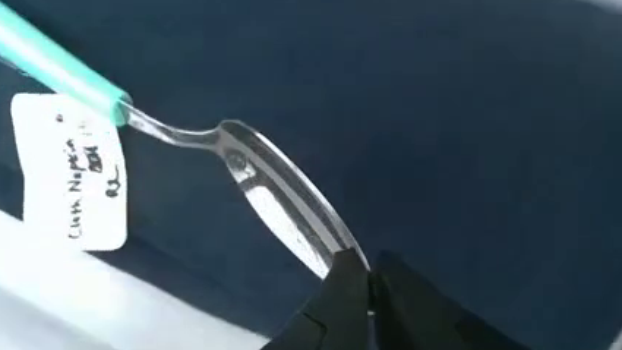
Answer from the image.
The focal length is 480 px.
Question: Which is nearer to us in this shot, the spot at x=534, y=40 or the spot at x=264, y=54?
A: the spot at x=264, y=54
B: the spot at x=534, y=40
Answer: B

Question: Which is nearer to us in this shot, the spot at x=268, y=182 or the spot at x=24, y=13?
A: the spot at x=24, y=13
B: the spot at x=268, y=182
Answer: B

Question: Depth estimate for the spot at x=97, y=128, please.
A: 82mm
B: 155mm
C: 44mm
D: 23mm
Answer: B

